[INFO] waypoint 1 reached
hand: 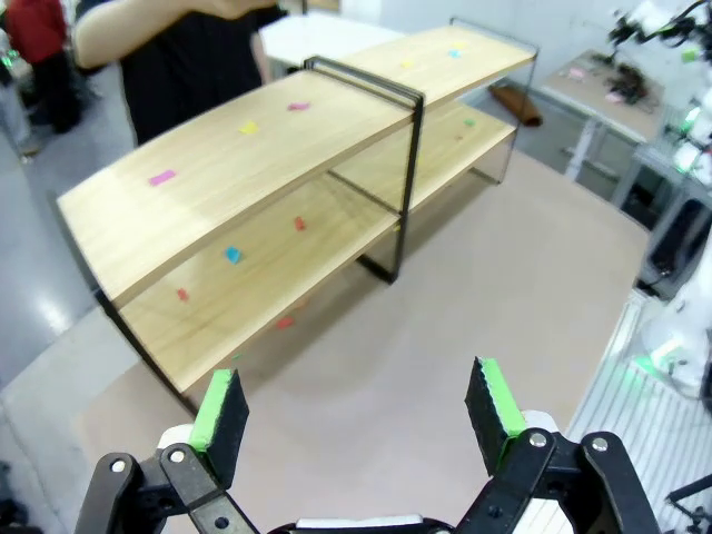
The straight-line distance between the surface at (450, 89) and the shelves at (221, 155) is 32.5 centimeters.
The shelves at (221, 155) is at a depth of 40.1 centimeters.
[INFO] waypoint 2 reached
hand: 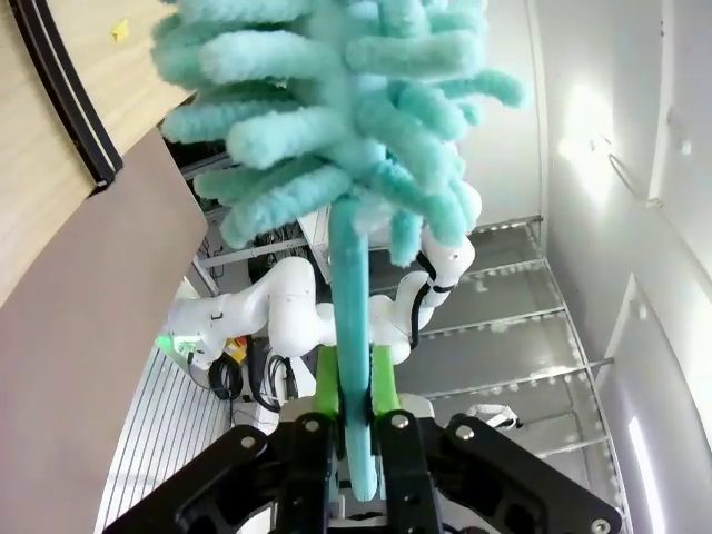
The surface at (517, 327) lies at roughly 315.1 centimeters from the camera.
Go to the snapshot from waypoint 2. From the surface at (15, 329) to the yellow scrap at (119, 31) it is 50.0 centimeters.
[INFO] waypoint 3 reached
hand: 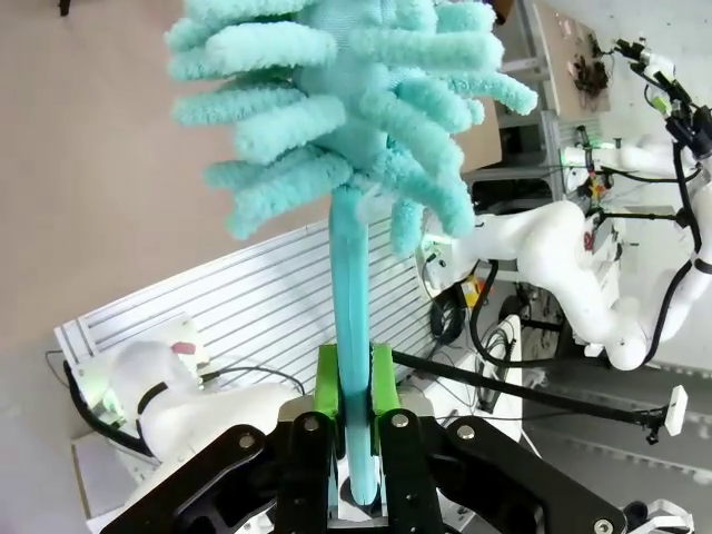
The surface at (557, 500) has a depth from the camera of 7.6 centimeters.
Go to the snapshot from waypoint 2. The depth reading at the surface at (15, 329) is 42.4 centimeters.
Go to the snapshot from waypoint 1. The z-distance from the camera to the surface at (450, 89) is 51.7 centimeters.
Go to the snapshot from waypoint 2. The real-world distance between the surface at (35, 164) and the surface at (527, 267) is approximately 378.2 centimeters.
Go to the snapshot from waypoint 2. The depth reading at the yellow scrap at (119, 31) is 50.7 centimeters.
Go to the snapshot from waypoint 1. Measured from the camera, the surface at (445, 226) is 82.7 centimeters away.
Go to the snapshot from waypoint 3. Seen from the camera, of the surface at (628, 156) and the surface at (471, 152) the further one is the surface at (628, 156).
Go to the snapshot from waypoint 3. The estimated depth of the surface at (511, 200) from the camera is 241.3 centimeters.
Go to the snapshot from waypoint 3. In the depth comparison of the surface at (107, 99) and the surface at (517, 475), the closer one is the surface at (517, 475).
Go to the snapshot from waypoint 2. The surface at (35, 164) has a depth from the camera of 19.8 centimeters.
